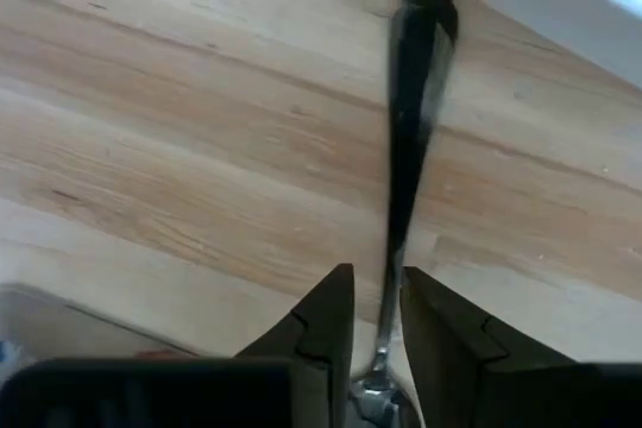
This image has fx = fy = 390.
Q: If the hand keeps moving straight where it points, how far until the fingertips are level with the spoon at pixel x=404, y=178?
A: roughly 2.9 cm
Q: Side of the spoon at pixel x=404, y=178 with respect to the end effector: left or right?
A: right
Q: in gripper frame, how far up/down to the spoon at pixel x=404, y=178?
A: up by 2.2 cm
